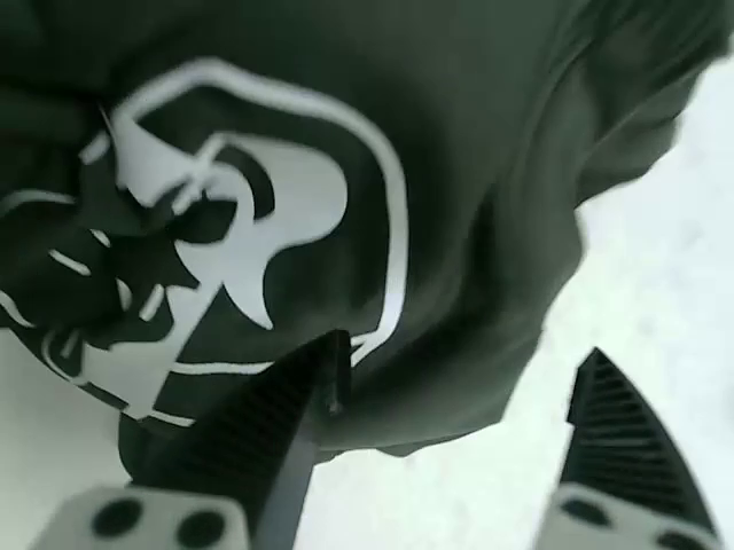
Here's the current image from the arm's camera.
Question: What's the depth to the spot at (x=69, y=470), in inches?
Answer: approximately 7.3 inches

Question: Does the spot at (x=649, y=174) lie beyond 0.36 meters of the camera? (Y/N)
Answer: N

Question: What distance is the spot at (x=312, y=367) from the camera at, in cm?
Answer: approximately 11.8 centimeters

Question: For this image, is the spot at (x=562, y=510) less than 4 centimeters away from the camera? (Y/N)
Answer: N

